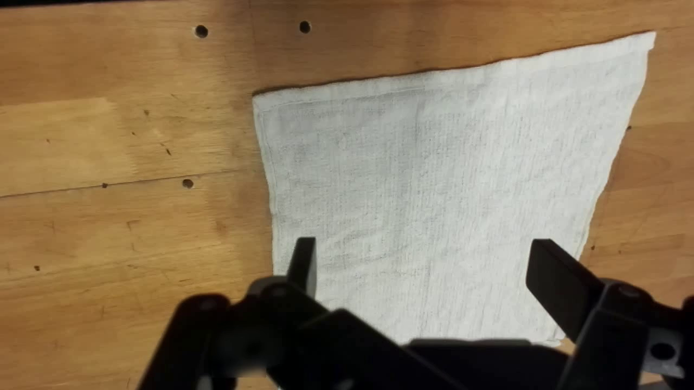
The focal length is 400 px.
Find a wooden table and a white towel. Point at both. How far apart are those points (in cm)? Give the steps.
Wooden table: pixel (98, 303), depth ≈ 40.1 cm
White towel: pixel (434, 183), depth ≈ 40.6 cm
Offset in the image plane ≈ 36.0 cm
Depth offset = 40.6 - 40.1 = 0.5 cm
Straight-line distance = √(offset in the image plane² + depth offset²) = √(36.0² + 0.5²) = 36.0 cm
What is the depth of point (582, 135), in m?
0.411
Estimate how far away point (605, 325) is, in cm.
9.3
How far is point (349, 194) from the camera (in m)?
0.394
